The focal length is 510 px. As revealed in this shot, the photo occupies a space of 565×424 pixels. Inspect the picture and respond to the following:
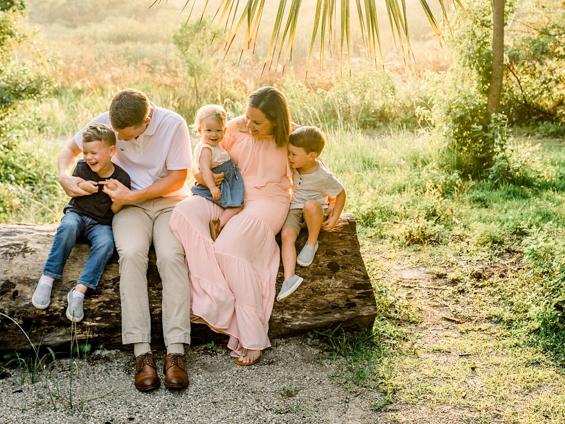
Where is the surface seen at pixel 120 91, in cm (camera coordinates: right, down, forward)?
(-105, -78, 329)

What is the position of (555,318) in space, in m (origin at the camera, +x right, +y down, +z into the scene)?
(1.81, 0.71, 3.51)

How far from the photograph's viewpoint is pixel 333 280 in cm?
341

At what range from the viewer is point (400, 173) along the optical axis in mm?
6683

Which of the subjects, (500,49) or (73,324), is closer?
(73,324)

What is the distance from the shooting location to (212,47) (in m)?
15.1

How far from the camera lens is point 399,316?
3832 millimetres

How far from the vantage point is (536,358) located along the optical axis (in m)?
3.28

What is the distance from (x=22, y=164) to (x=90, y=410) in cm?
494

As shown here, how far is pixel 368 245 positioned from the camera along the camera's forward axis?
508 cm

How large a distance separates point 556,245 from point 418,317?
1.43 meters

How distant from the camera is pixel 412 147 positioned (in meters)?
7.26

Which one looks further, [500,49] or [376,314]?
[500,49]

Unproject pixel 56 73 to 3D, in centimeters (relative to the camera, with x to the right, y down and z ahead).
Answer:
(-440, -271, 980)

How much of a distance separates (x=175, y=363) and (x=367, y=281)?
53.3 inches

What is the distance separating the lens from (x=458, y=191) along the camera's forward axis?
20.1 feet

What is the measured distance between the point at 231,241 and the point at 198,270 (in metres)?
0.27

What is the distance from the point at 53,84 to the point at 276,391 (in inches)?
210

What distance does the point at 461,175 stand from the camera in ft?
21.6

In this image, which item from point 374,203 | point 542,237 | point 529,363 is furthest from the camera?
point 374,203

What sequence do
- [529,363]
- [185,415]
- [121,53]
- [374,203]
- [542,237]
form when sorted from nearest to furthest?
1. [185,415]
2. [529,363]
3. [542,237]
4. [374,203]
5. [121,53]

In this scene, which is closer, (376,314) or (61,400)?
(61,400)

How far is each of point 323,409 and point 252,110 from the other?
6.04ft
